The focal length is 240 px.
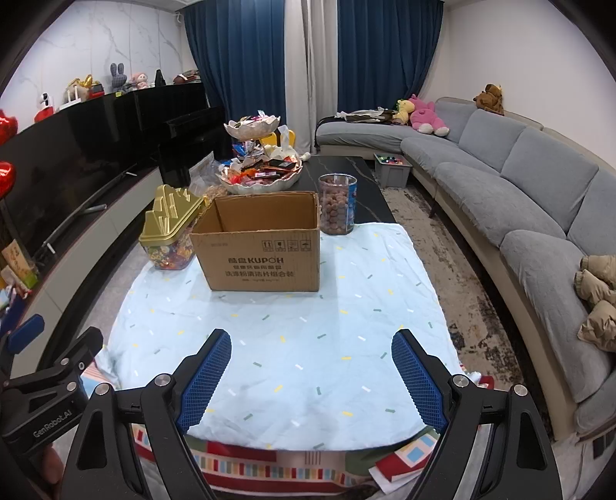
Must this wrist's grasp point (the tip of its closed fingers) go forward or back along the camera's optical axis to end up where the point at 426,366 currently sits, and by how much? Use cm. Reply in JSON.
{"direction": "back", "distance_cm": 4.7}

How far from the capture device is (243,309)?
446mm

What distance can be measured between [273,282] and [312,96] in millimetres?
2553

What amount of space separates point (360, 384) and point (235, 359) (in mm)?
209

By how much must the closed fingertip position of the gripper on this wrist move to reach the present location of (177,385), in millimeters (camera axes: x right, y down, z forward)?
(-51, 9, -60)

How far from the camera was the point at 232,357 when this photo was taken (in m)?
0.37

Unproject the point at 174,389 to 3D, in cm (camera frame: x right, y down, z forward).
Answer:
(-5.0, 4.6, 6.8)

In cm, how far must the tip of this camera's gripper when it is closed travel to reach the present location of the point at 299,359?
26.6

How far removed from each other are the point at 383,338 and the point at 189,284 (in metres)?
0.43

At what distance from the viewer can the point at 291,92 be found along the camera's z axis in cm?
212.3

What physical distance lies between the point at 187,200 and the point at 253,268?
0.31 m

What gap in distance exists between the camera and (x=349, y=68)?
1.96 m

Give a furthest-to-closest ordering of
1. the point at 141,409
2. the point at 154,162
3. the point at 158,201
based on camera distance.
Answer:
the point at 154,162 → the point at 158,201 → the point at 141,409

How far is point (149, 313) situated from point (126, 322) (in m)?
0.07

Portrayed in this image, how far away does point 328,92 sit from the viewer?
7.217 feet

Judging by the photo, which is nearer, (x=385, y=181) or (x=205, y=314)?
(x=205, y=314)

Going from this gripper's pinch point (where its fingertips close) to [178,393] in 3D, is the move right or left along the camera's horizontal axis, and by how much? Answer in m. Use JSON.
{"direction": "left", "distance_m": 0.049}

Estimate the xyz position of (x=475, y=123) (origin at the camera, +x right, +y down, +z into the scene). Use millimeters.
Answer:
(1423, -1228, 1422)

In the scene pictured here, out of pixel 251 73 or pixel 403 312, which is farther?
pixel 251 73

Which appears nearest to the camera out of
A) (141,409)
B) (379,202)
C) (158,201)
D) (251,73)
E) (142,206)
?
(141,409)

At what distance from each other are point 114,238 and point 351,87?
8.913ft

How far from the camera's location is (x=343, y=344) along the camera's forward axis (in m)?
0.39

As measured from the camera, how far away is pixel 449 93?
1935 mm

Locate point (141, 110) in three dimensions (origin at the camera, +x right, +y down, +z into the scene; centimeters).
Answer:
(-138.7, -126.4, 124.9)

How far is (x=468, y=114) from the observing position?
1525 mm

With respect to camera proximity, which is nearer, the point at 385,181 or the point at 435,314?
the point at 435,314

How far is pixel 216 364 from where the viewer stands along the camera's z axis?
0.309 ft
